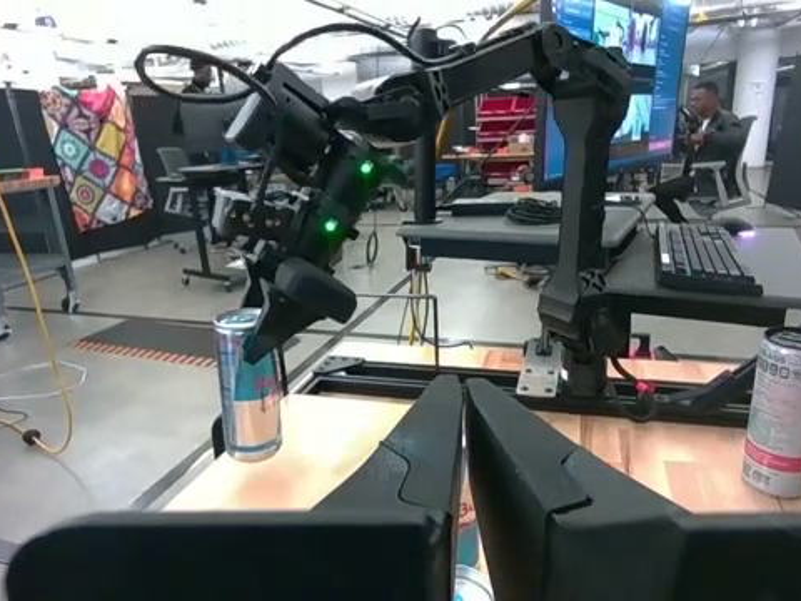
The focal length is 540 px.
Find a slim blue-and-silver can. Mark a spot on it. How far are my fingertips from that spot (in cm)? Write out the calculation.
Where the fingertips would meet: at (463, 400), depth: about 11.0 cm
Slim blue-and-silver can: at (251, 384), depth: about 48.0 cm
Ahead = object depth - fingertip depth = 48.0 - 11.0 = 37.0 cm
Right of the fingertips: about -15.5 cm
Down from the fingertips: about 5.1 cm
Straight-line distance = sqrt(ahead^2 + right^2 + down^2) = sqrt(37.0^2 + (-15.5)^2 + 5.1^2) = 40.4 cm
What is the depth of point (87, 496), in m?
1.919
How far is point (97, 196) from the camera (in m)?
5.318
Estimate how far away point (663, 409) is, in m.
0.650
